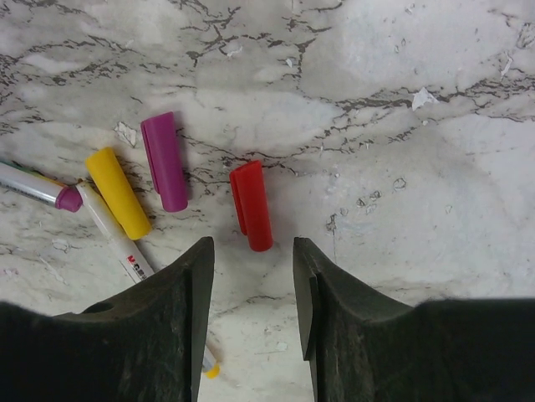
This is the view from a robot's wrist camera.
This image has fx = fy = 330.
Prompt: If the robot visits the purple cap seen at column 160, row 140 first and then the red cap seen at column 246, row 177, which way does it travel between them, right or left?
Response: Right

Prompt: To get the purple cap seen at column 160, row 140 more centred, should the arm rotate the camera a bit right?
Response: No

